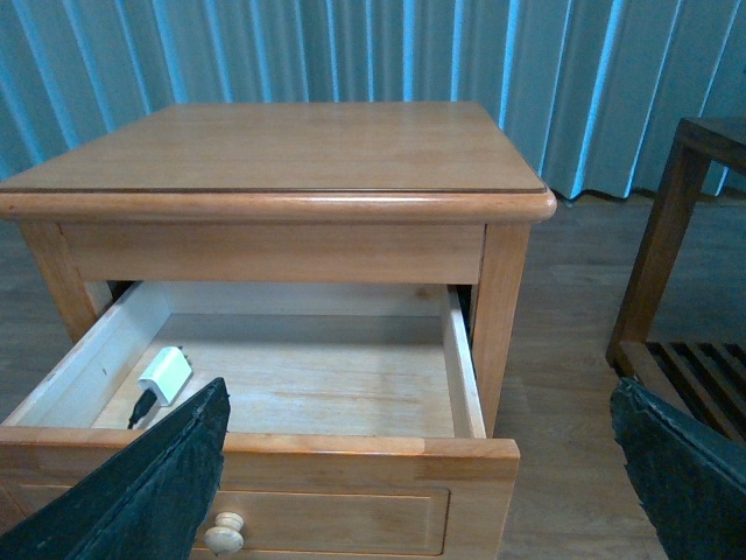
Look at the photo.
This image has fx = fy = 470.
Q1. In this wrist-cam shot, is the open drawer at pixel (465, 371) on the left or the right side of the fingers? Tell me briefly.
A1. Right, no doubt.

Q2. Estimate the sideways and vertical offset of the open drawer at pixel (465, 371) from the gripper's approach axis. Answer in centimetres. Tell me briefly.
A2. Move 6.6 cm to the right and 18.2 cm down.

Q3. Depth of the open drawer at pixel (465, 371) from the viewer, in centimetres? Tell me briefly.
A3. 38.1 cm, roughly.

